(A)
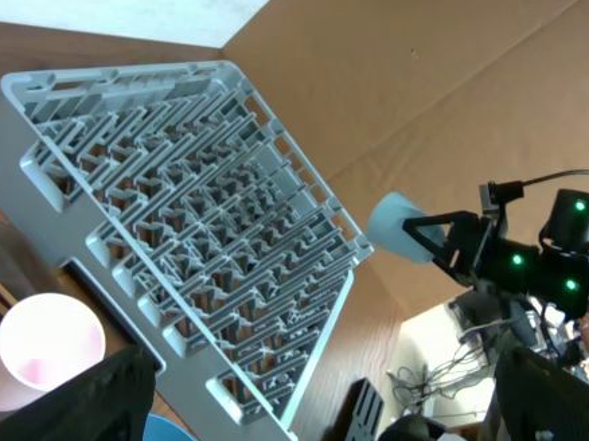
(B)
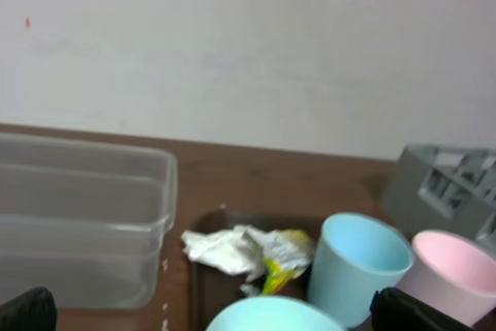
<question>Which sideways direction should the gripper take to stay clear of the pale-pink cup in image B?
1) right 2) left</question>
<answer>2)</answer>
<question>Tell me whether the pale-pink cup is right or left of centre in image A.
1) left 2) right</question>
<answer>1)</answer>
